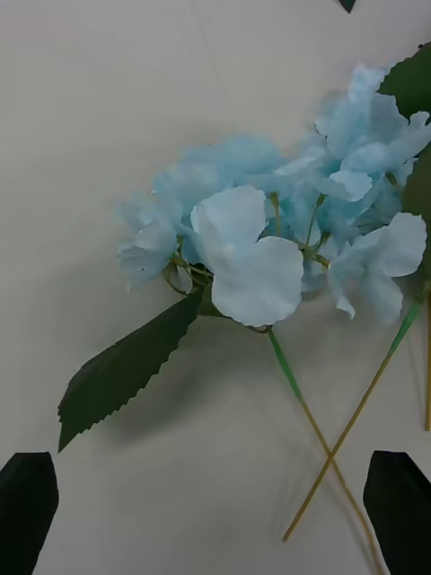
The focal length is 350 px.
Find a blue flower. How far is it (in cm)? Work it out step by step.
Location: (249, 278)
Edge pixels: (230, 188), (271, 323)
Apparent size = √((271 - 230)² + (323 - 188)²) = 141 px
Real size ≈ 6.0 cm
Depth = focal length × real size / apparent size = 350 × 6.0 / 141 = 14.9 cm
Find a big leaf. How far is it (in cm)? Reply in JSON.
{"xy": [109, 380], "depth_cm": 16.6}
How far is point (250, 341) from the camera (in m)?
0.240
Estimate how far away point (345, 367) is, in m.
0.260
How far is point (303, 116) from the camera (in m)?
0.284
